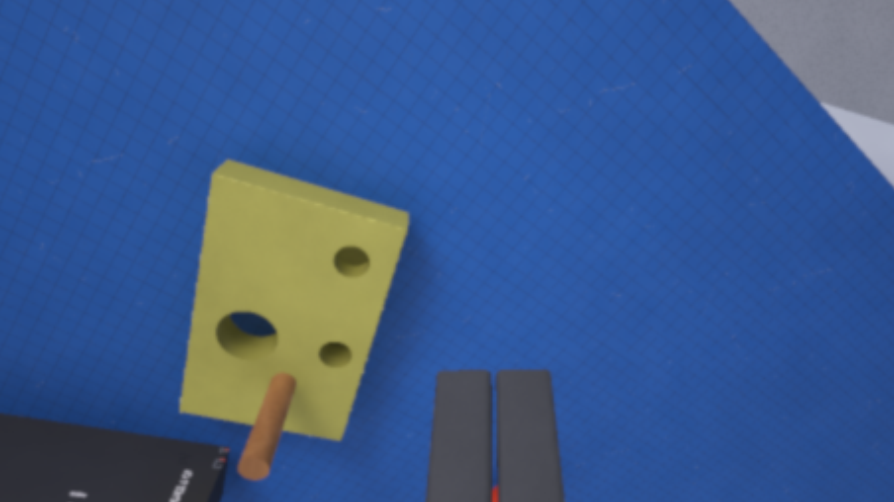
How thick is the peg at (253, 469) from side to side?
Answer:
13 millimetres
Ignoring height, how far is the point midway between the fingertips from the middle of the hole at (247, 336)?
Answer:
138 millimetres
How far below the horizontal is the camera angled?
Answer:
65°
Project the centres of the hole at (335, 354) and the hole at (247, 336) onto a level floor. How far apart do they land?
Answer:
42 millimetres
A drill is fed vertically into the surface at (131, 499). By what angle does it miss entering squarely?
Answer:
90°
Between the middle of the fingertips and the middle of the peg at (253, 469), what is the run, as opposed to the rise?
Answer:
151 millimetres
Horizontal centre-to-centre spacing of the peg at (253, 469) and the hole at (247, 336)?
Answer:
32 millimetres
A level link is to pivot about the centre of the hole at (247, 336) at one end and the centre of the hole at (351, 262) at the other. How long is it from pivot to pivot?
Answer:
66 millimetres
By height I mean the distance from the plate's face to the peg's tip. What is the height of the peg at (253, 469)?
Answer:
58 millimetres
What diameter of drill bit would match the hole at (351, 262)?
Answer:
16 millimetres
